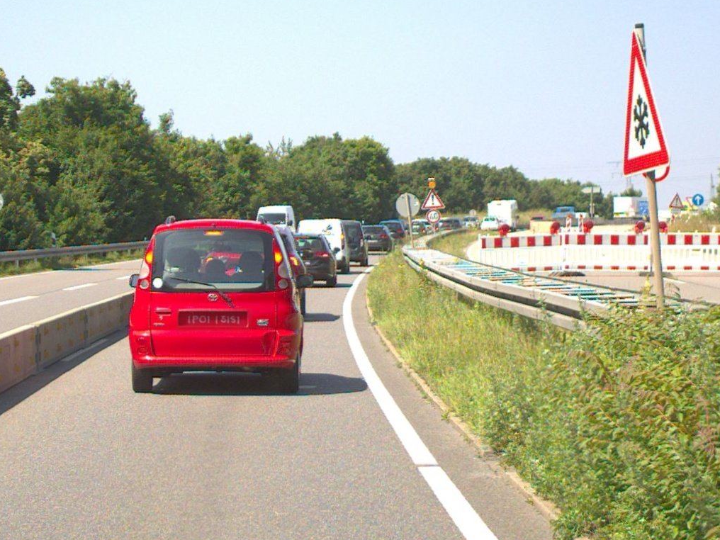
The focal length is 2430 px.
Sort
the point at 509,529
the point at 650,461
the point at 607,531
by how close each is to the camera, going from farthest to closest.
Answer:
the point at 509,529 > the point at 607,531 > the point at 650,461

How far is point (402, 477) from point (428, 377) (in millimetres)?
10275

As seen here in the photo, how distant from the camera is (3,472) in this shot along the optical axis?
15.2 metres

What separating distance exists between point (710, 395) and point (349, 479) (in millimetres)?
4206

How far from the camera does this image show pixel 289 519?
42.2ft

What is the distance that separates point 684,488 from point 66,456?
7.37 m

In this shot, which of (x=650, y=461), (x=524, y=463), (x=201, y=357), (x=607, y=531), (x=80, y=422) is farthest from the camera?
(x=201, y=357)

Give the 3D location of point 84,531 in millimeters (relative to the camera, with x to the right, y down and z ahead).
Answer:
(-1420, 1337, 12467)

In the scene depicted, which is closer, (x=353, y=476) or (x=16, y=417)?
(x=353, y=476)

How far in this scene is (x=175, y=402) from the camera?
21.8 meters

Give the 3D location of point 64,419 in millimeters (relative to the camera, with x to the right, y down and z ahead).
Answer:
(-2400, 1203, 19613)

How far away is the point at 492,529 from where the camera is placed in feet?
41.4

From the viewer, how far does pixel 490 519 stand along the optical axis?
42.6ft

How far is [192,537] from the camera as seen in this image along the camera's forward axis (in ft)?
39.7

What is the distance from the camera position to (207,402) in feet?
71.3

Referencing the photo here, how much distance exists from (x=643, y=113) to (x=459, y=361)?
6504 mm

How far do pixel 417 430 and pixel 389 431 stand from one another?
31cm

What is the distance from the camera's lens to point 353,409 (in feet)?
69.0

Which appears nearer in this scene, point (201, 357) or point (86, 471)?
point (86, 471)

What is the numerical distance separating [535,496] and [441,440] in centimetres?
379

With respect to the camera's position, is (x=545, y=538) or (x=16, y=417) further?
(x=16, y=417)

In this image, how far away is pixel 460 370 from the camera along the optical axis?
23.6 m

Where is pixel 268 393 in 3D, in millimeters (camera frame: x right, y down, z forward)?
(-855, 1158, 22854)
